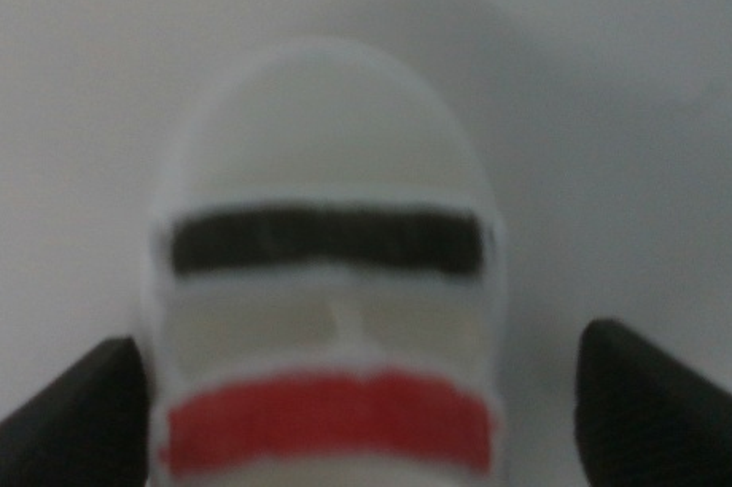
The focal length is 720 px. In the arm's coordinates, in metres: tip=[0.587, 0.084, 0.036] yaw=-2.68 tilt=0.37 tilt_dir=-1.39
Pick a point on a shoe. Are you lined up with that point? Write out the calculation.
Shoe: pixel (325, 319)
Spot straight below the gripper: (367, 388)
Gap right in the image ≈ -0.008 m
Gap up in the image ≈ 0.016 m
Image right, in the arm's axes = (cos(yaw), sin(yaw)) = (cos(-2.68), sin(-2.68)) = (-0.895, -0.445)
Image up, in the arm's axes = (-sin(yaw), cos(yaw)) = (0.445, -0.895)
Move = gap right · image right + gap up · image up = -0.008 · (-0.895, -0.445) + 0.016 · (0.445, -0.895) = (0.014, -0.011) m
Target = tip + move = (0.587, 0.084) + (0.014, -0.011) = (0.601, 0.073) m
Length of the move = √(0.014² + (-0.011)²) = 0.018 m
Lined up (within 0.02 m)? 0.018 < 0.02, so yes
